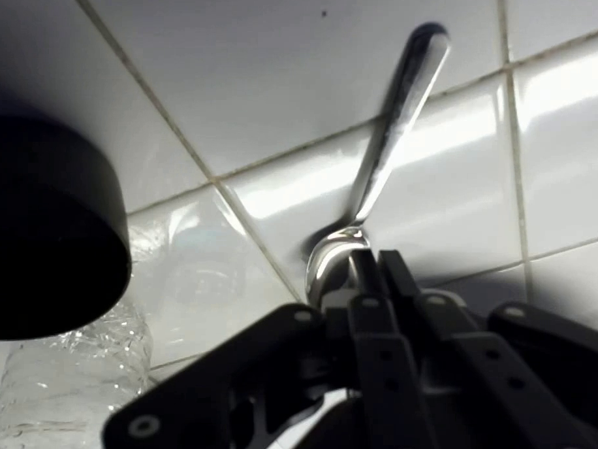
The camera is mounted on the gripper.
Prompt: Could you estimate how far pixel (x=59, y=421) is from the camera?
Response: Pixel (x=59, y=421) sits about 0.175 metres away.

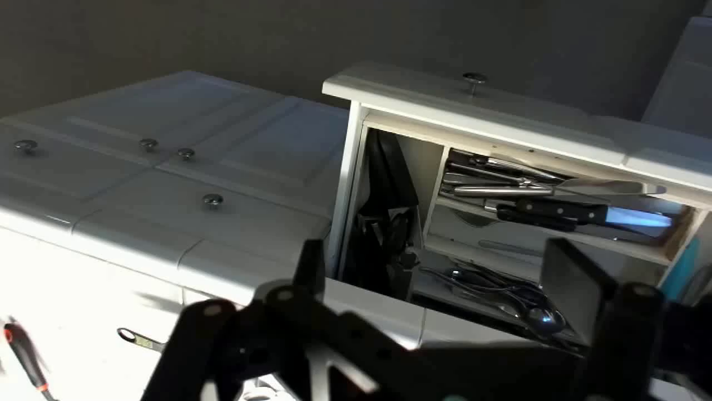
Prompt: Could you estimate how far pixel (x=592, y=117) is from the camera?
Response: Pixel (x=592, y=117) sits about 0.503 metres away.

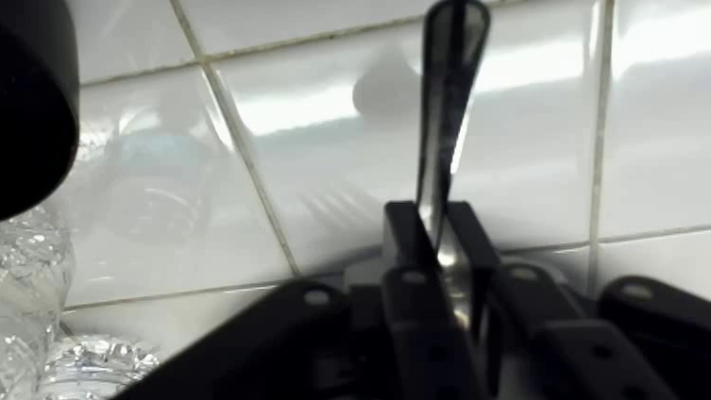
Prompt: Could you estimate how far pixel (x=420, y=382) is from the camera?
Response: Pixel (x=420, y=382) sits about 0.093 metres away.

